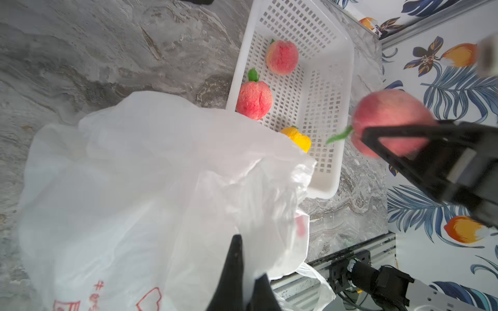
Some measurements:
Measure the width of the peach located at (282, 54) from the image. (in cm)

approx. 7.0cm

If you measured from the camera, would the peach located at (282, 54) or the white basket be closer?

the peach

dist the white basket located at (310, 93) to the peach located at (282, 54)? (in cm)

approx. 15.2cm

